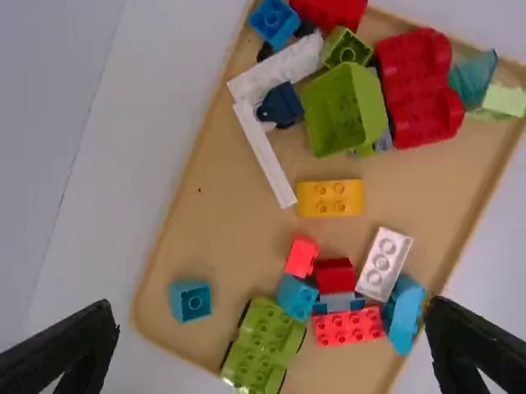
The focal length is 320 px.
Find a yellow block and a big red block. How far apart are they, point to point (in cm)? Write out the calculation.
Yellow block: pixel (329, 198), depth: about 28.6 cm
Big red block: pixel (418, 86), depth: about 26.2 cm
Gap in the image plane: about 11.5 cm
Depth gap = 28.6 - 26.2 = 2.4 cm
Distance = sqrt(gap in the image plane^2 + depth gap^2) = sqrt(11.5^2 + 2.4^2) = 11.7 cm
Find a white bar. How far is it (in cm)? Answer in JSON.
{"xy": [265, 155], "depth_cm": 26.9}
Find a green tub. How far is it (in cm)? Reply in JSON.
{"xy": [344, 111], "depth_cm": 25.0}
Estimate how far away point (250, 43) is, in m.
0.302
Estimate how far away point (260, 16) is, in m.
0.274
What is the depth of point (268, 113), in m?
0.272
